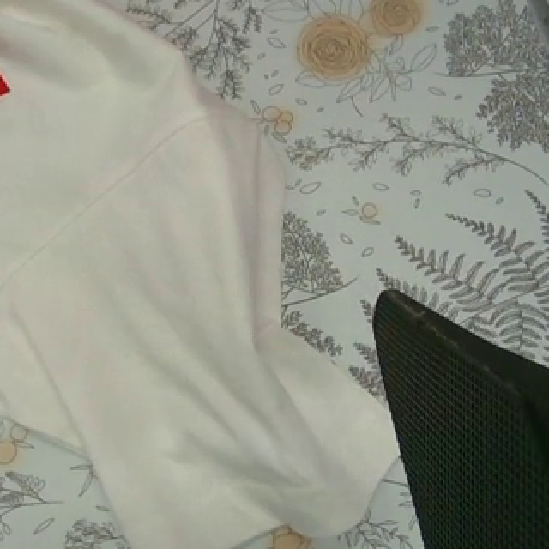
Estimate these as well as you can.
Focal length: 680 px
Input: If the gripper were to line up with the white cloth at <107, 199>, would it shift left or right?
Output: Left
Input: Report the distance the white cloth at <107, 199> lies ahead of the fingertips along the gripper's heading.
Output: 15.2 centimeters
